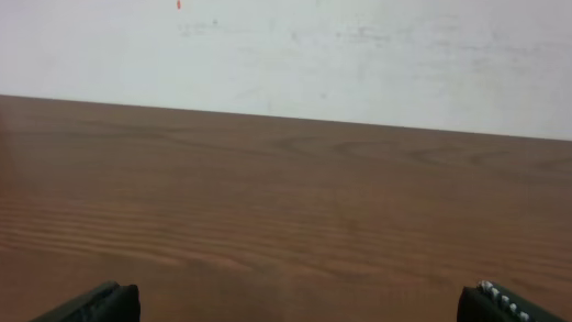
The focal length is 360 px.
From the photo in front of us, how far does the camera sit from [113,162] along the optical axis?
0.460 m

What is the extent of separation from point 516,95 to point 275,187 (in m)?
0.426

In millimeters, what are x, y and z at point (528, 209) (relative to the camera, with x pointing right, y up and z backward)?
(292, -58, -411)

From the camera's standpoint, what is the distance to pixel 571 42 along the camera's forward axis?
0.514m

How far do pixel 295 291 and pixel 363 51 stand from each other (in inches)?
15.21

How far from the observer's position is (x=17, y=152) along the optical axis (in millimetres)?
469

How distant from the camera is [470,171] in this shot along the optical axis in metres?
0.483

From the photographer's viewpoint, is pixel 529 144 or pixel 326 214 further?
pixel 529 144

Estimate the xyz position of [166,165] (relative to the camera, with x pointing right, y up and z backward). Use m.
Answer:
(-0.151, -0.006, -0.458)

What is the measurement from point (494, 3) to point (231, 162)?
0.432 m

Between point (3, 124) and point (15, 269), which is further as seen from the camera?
point (3, 124)

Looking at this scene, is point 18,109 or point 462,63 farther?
point 18,109

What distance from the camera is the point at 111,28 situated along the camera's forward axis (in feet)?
1.820

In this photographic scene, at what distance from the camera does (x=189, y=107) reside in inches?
23.87

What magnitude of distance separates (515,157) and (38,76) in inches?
30.23

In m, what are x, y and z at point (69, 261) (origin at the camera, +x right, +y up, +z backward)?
(-0.189, -0.087, -0.314)

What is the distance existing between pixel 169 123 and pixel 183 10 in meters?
0.167

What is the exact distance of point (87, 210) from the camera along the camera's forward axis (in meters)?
0.375

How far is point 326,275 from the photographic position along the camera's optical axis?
1.024 feet

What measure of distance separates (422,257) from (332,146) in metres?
0.231

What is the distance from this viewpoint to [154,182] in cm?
42.3

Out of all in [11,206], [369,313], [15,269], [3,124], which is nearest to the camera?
[369,313]

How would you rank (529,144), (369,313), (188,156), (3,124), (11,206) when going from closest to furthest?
1. (369,313)
2. (11,206)
3. (188,156)
4. (3,124)
5. (529,144)
